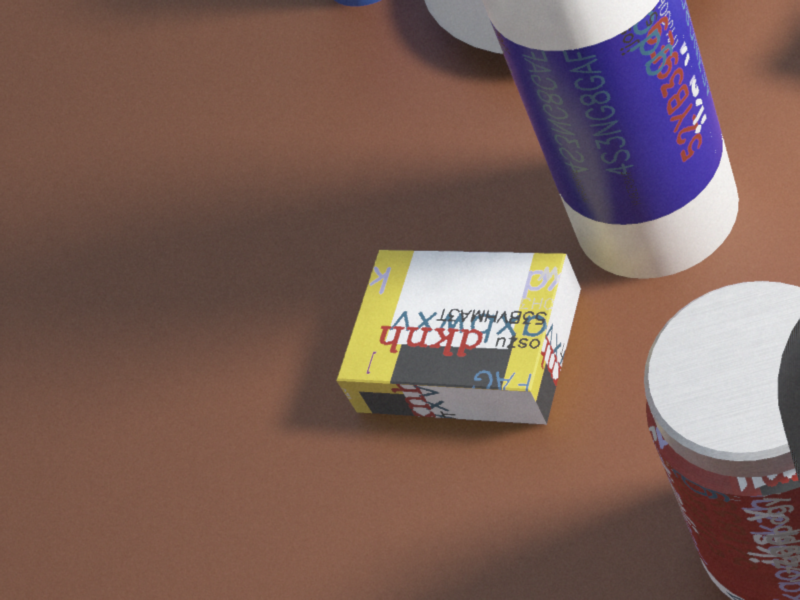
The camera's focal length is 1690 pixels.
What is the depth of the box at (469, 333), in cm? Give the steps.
True size: about 9.5 cm
Edge pixels: (354, 326), (567, 340)
Size in the image = sqrt((567 - 354)^2 + (340 - 326)^2) = 213 px
Depth = focal length * true size / size in the image = 1690 * 9.5 / 213 = 75.4 cm
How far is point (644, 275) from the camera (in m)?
0.76
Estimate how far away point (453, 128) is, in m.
0.85
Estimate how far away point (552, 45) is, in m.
0.65
